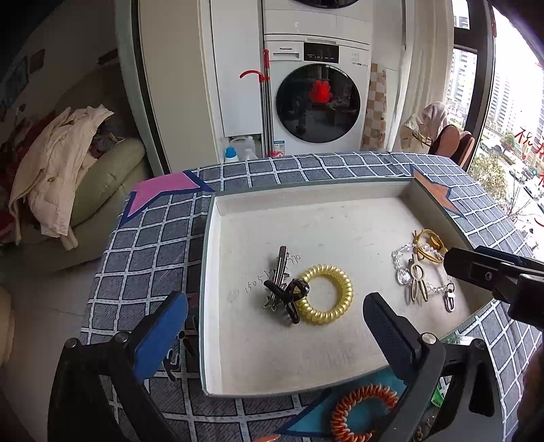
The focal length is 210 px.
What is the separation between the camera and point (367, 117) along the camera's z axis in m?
1.103

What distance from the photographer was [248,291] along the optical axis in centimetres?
18.6

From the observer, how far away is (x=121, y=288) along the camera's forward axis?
19.1 centimetres

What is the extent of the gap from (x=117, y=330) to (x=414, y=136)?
1205mm

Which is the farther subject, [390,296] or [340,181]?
[340,181]

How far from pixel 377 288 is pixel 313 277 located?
0.064m

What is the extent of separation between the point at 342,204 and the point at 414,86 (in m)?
1.162

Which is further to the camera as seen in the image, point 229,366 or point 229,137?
point 229,137

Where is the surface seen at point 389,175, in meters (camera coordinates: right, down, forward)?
(0.206, -0.102, 0.325)

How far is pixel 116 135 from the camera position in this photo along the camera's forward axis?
0.734 meters

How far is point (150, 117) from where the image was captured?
70.9 cm

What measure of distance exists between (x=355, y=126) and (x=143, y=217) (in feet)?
4.090

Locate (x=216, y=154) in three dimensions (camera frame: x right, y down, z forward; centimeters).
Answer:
(-26.9, -36.3, 90.2)

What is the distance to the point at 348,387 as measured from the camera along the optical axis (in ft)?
0.405

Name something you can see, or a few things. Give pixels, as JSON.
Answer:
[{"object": "yellow spiral plastic hair tie", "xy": [325, 294]}]

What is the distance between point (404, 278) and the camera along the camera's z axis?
182mm

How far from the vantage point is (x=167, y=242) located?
9.30 inches

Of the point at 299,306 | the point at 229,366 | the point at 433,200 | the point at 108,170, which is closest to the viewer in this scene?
the point at 229,366
